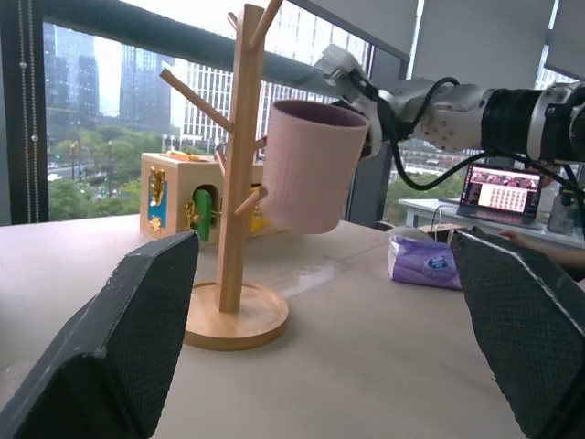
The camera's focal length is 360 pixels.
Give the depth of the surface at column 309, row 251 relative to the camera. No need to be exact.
about 60 cm
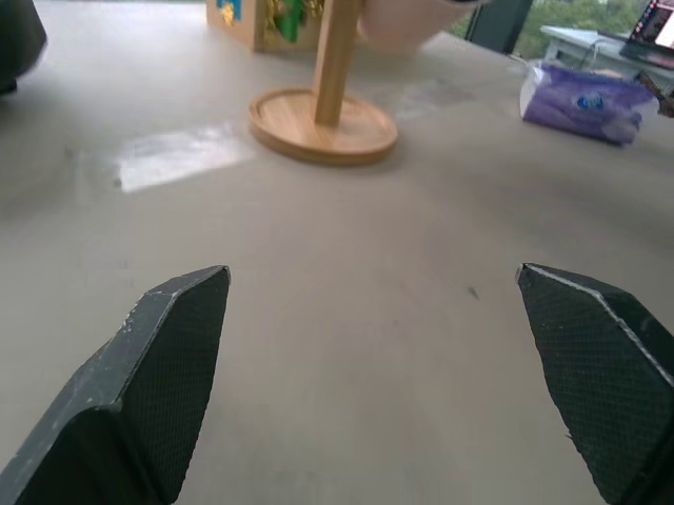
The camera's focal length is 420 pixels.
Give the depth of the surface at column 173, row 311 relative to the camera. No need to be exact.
about 7 cm
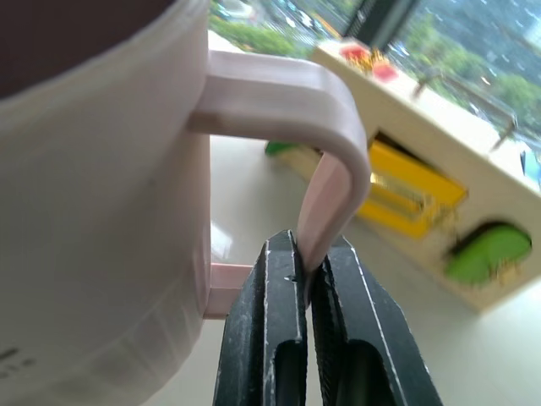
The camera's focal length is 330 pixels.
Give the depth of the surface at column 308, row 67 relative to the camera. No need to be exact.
about 7 cm
